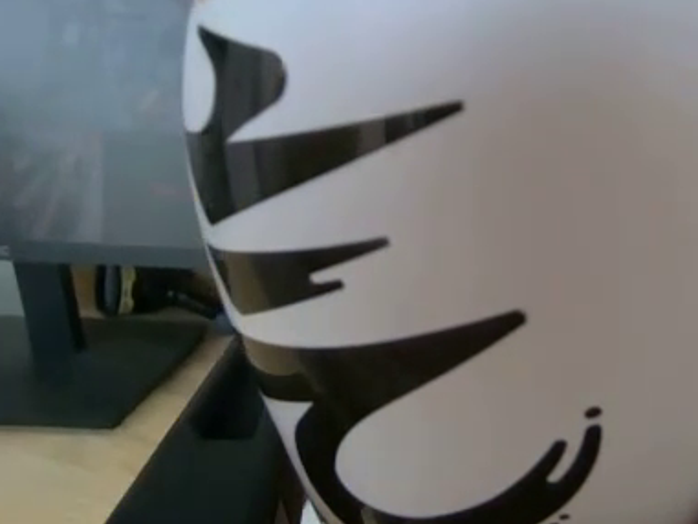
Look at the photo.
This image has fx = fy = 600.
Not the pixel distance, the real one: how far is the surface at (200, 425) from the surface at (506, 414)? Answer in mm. About 45 millimetres, straight-line.
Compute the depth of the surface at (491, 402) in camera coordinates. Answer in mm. 63 millimetres, roughly.
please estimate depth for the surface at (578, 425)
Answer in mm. It's 63 millimetres away.
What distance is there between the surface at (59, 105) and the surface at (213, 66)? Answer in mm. roughly 528 millimetres
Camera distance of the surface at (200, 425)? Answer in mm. I'd say 87 millimetres.
